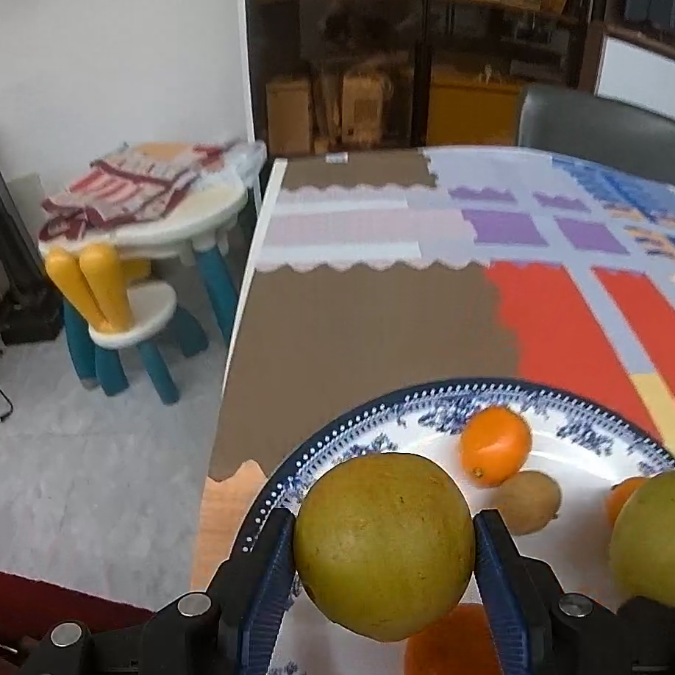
<question>If they were matching objects, which would take up fewer pixels in this wrist-camera shot, the tan fruit at 382,527 or the small brown fruit at 526,501?
A) the tan fruit
B) the small brown fruit</question>
<answer>B) the small brown fruit</answer>
<question>Nudge the tan fruit at 382,527 a little rightward in the picture: are the small brown fruit at 526,501 and the tan fruit at 382,527 then closer together or further apart?
A) closer together
B) further apart</question>
<answer>A) closer together</answer>
<question>Suppose the small brown fruit at 526,501 and the tan fruit at 382,527 traded spots. Would the small brown fruit at 526,501 then be farther from the camera than the tan fruit at 382,527?
A) no
B) yes</question>
<answer>A) no</answer>
<question>If a pan meant to centre the small brown fruit at 526,501 went the wrong way, which edge of the view would the small brown fruit at 526,501 drift toward, right or left?
A) right
B) left</question>
<answer>A) right</answer>
